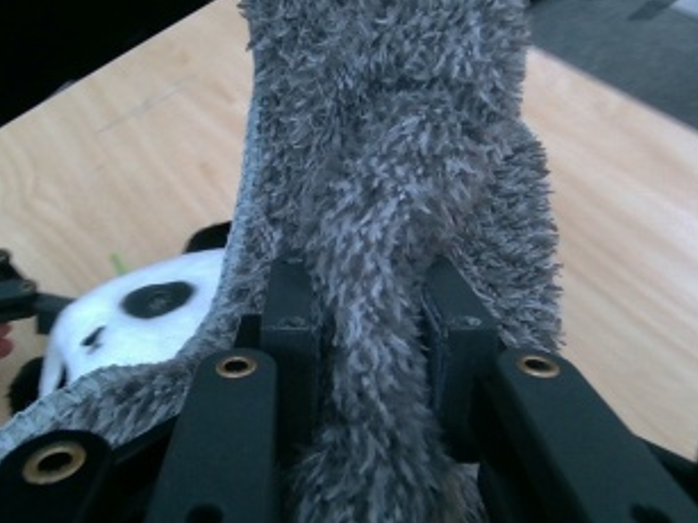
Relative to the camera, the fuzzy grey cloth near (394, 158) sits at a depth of 96 mm.
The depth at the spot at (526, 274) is 121 mm.
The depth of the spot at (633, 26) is 1317 mm.
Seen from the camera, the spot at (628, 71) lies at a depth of 1242 mm.
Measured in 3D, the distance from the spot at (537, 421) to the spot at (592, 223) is 273 mm.
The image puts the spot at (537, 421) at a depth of 62 mm.
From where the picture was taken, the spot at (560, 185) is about 318 mm away.
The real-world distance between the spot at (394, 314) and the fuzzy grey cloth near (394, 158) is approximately 31 mm.
